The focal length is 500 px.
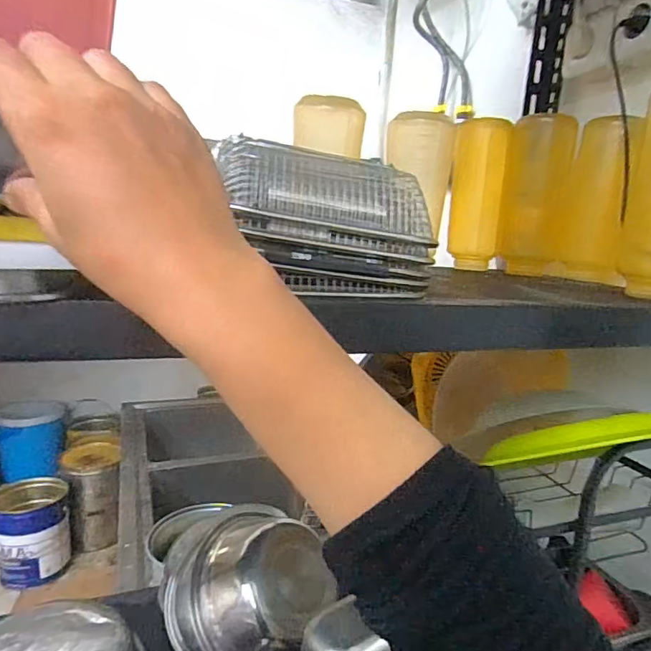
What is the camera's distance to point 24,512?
96.25 inches

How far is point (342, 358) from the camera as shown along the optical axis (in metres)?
0.202

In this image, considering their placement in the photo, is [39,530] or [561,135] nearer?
[561,135]

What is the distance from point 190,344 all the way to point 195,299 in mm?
17

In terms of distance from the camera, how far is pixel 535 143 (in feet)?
2.318

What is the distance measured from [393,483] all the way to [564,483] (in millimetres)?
568

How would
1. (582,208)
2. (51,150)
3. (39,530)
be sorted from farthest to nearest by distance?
(39,530), (582,208), (51,150)

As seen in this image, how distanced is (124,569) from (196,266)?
1.244 metres

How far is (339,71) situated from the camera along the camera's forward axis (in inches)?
54.36

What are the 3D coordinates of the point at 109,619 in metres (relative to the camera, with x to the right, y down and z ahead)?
(-0.273, 0.373, 0.626)

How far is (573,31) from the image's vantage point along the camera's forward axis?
0.750 m

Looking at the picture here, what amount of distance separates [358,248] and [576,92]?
0.632 m

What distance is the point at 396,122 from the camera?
0.712 meters

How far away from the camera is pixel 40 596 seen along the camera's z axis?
2269 mm

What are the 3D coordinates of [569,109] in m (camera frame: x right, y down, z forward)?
(0.392, -0.345, 0.795)

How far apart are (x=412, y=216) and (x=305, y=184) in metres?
0.090

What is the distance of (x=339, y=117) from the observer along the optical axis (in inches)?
25.02

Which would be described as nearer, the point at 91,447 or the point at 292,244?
the point at 292,244

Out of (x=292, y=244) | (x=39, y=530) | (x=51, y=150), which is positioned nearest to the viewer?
(x=51, y=150)

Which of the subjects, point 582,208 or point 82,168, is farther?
point 582,208

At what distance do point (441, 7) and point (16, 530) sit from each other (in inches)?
107.45

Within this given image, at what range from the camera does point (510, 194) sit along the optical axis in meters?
0.730

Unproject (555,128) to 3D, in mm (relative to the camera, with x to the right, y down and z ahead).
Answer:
(321, -273, 691)
